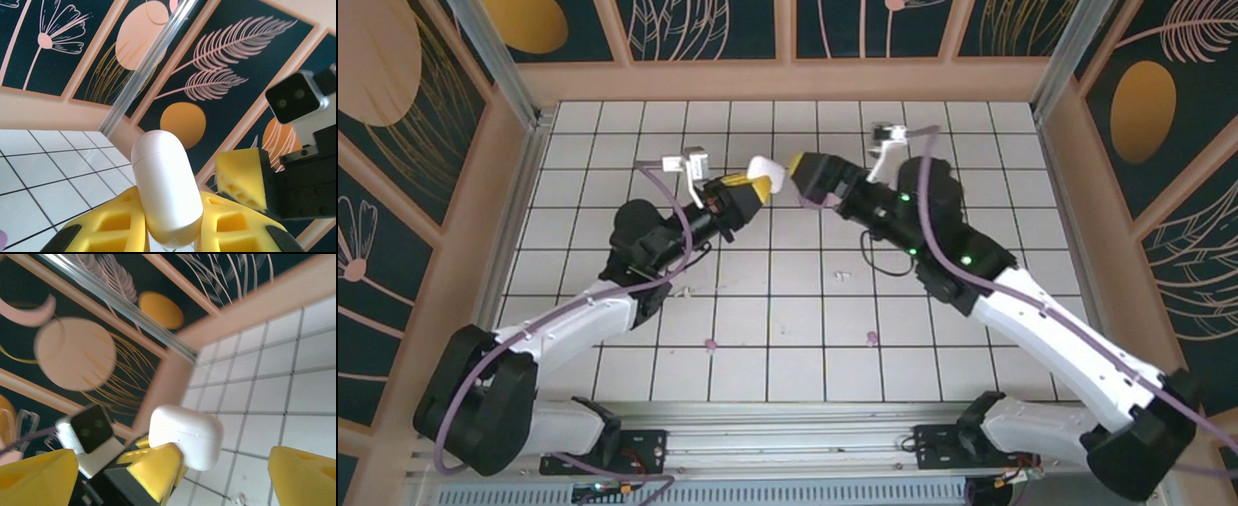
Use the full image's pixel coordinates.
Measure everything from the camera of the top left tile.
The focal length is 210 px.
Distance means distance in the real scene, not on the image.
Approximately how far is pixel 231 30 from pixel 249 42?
0.252ft

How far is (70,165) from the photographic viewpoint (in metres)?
0.56

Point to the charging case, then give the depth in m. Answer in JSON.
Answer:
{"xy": [165, 183], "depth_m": 0.068}

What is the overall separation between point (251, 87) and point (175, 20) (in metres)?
0.37

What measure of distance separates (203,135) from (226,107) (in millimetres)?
127

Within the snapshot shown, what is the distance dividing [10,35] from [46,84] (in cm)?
15.1

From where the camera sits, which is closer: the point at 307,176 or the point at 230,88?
the point at 307,176

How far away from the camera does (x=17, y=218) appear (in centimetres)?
35.9

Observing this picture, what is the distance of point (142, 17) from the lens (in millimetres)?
662

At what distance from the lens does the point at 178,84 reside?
0.78 meters

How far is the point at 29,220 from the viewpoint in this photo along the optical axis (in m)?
0.37

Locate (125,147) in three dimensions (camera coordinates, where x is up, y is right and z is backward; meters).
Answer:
(-0.085, -0.173, -0.861)

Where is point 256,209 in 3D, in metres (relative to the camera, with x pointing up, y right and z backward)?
(-0.070, 0.076, -0.175)

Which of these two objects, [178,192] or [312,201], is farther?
[312,201]

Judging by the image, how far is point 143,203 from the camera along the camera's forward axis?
0.07 metres

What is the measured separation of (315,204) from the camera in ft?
0.53

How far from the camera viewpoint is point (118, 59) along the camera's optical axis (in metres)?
0.70

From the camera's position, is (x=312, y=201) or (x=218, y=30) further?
(x=218, y=30)
